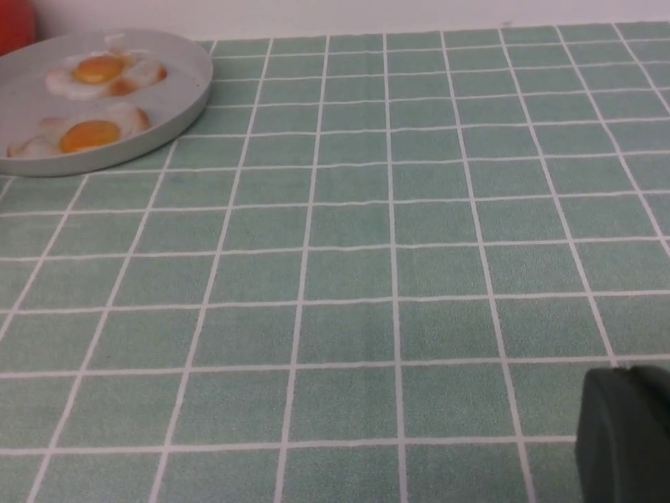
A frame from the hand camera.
> How far is the eggs at x=84, y=134 to the surface at x=628, y=395, in inches? No need to be exact. Reply in plain English.
The distance is about 16 inches.
> How far into the scene is the eggs at x=84, y=134, counting from the camera, in inches? No need to be exact. Reply in plain English.
It's 17 inches away.
> Which one is closer up, the surface at x=239, y=467 or the surface at x=264, y=279? Reply in plain English.
That's the surface at x=239, y=467.
> From the camera's point of view, is the surface at x=628, y=395 or the surface at x=523, y=423 farther away? Reply in plain English.
The surface at x=523, y=423 is more distant.
> From the surface at x=239, y=467, how far is the surface at x=54, y=350, in inches? No need to be exact. Reply in plain English.
Best guess: 5 inches.
> Distance, the surface at x=264, y=279 to the surface at x=523, y=423, in inches? No need to be exact. Reply in plain English.
6 inches or so.
